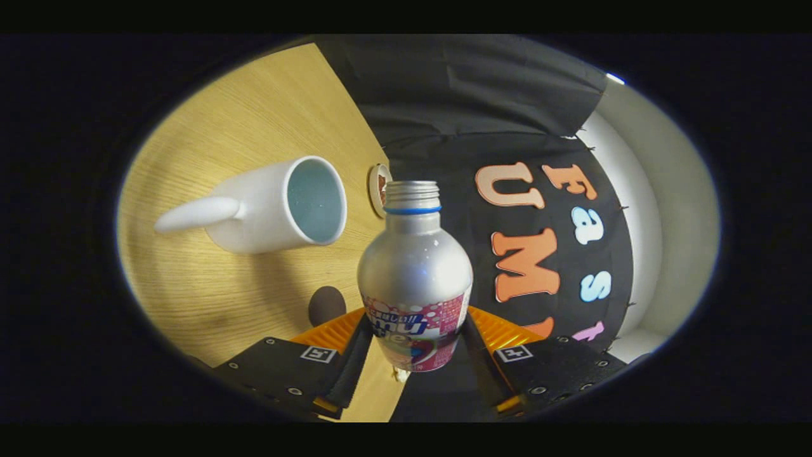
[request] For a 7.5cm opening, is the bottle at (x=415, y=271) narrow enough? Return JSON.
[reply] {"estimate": true}
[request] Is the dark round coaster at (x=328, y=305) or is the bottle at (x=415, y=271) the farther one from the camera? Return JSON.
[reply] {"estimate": "dark round coaster"}
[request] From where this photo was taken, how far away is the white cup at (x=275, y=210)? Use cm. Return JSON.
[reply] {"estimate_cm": 10.1}
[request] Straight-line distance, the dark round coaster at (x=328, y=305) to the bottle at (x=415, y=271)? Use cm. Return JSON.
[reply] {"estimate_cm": 23.7}
